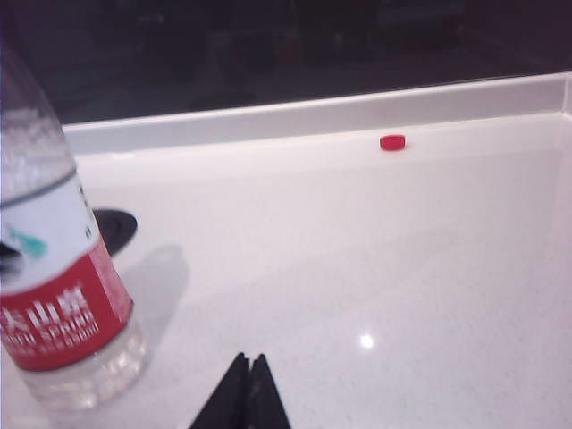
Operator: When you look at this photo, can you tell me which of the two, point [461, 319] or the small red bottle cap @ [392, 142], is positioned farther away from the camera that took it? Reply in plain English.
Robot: Looks like the small red bottle cap @ [392, 142].
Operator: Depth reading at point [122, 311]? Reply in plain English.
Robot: The depth is 22.8 centimeters.
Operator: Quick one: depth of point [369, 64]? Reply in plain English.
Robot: Depth: 62.1 centimeters.
